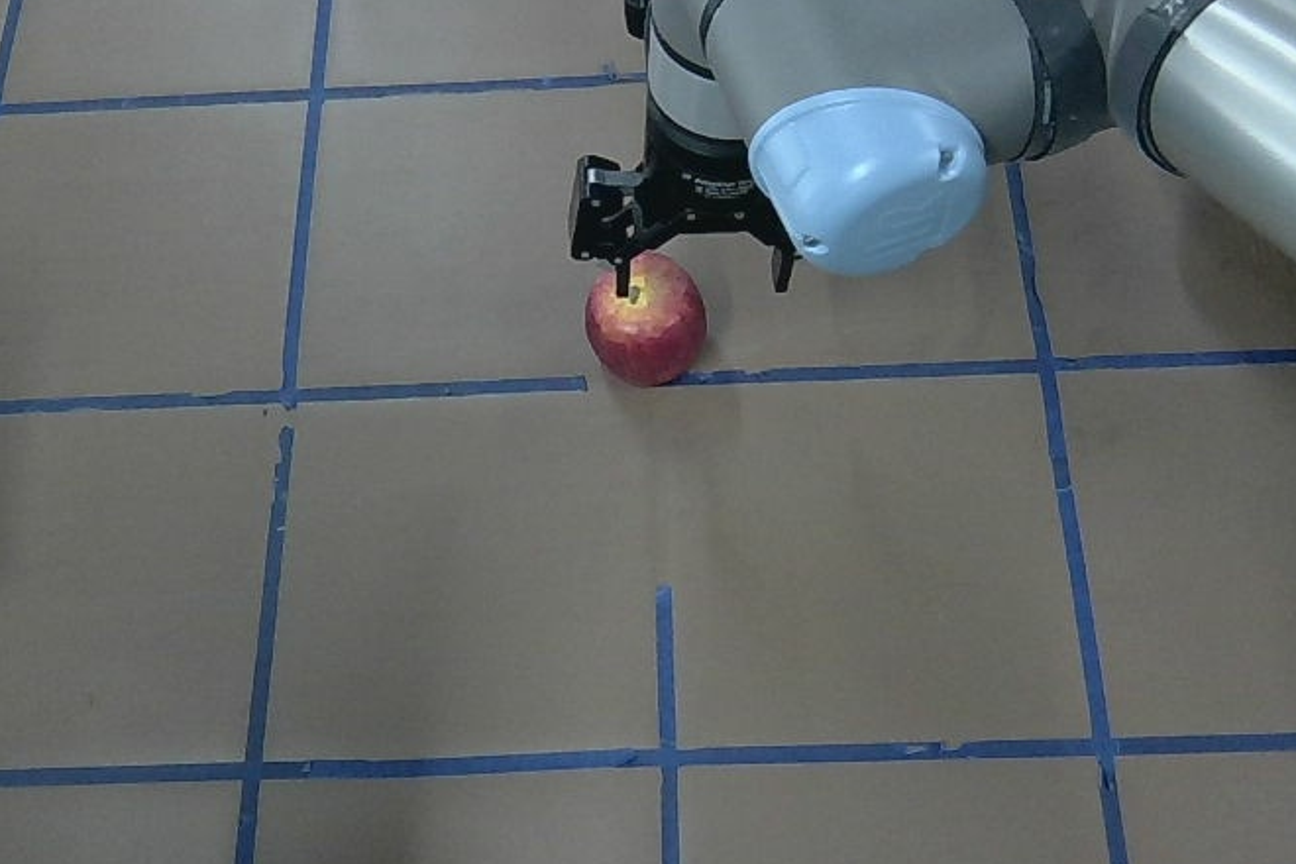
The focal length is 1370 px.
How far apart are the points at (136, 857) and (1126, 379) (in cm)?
65.8
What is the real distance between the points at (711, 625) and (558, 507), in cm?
12.1
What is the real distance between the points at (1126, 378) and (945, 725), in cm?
25.4
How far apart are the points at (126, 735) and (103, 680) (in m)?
0.041
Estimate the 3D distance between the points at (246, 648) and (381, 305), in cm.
24.1
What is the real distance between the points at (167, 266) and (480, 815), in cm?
43.5
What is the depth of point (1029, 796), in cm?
76.8
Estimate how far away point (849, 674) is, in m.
0.801
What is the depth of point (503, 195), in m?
0.949
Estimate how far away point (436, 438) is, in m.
0.873
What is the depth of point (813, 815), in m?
0.768
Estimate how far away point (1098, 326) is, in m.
0.882
